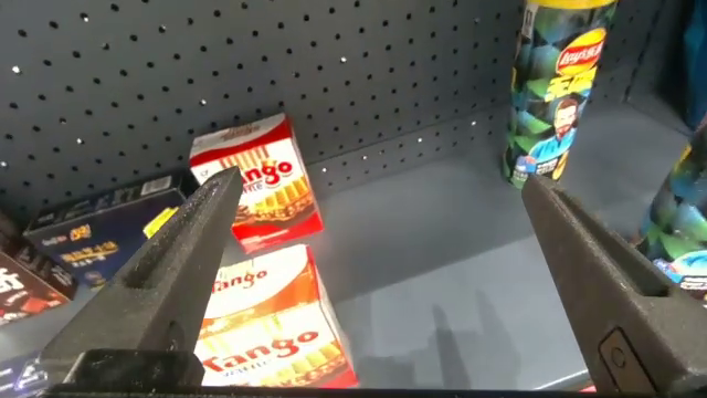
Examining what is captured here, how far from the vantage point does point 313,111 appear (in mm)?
400

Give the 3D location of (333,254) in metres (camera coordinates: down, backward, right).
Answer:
(0.059, -0.405, -0.024)

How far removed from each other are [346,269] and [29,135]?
0.32 meters

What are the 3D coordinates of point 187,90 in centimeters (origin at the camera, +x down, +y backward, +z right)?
(-10.7, -34.9, -16.0)

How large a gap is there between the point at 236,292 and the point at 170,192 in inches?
8.21

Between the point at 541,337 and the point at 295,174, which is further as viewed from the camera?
the point at 295,174

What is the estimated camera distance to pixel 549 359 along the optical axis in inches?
11.51

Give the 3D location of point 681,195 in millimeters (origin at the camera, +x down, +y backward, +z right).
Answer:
(-4, -256, 230)

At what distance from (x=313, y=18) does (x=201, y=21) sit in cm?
9.8

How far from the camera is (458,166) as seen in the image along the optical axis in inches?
18.74

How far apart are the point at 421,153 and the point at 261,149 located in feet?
0.71

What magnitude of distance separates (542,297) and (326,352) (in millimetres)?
208

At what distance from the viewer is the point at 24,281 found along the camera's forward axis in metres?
0.38

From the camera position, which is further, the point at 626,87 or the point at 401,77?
the point at 626,87

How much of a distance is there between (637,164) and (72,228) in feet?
2.07

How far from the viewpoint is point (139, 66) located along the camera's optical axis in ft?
1.06

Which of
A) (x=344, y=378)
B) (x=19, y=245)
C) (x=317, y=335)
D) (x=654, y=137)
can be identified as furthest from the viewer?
(x=654, y=137)

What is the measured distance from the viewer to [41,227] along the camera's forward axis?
35.6 cm

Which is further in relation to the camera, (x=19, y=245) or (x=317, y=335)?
(x=19, y=245)

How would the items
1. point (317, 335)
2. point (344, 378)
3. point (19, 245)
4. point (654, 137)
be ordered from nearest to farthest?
point (317, 335) → point (344, 378) → point (19, 245) → point (654, 137)

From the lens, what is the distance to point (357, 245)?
40.9 cm

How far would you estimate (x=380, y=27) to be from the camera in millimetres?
361

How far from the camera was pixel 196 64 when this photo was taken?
0.34 metres
